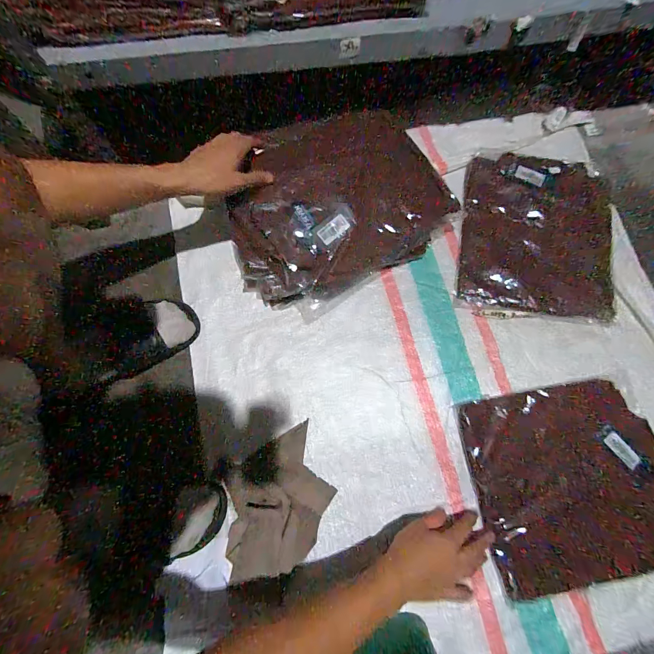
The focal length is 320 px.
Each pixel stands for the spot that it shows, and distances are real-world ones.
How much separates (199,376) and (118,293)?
19.1cm

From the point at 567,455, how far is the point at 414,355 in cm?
26.5

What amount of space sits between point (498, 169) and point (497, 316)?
288 millimetres

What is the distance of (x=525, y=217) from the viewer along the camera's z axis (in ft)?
1.93

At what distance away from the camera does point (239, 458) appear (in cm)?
48.8

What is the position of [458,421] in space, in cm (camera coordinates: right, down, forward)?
(20.8, 15.0, 51.4)

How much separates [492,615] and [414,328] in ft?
1.34

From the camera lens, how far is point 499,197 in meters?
0.60

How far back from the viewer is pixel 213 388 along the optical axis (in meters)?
0.52

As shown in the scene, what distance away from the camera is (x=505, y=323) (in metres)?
0.55

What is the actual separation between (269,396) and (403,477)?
240 millimetres

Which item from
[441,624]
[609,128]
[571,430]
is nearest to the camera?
[441,624]

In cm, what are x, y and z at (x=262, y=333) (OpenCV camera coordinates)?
(-11.0, 1.0, 55.4)

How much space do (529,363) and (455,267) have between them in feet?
0.66

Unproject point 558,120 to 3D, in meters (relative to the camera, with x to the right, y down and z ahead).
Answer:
(0.464, -0.413, 0.649)

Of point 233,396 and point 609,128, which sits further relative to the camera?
point 609,128

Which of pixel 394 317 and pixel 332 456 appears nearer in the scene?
pixel 332 456

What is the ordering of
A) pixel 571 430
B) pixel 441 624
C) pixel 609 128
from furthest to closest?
pixel 609 128 > pixel 571 430 > pixel 441 624

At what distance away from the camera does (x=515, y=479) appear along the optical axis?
1.559 ft

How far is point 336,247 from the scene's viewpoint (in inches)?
19.93

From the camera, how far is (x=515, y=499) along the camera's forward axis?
1.534 ft

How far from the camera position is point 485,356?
0.55 meters

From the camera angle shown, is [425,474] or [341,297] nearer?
[425,474]
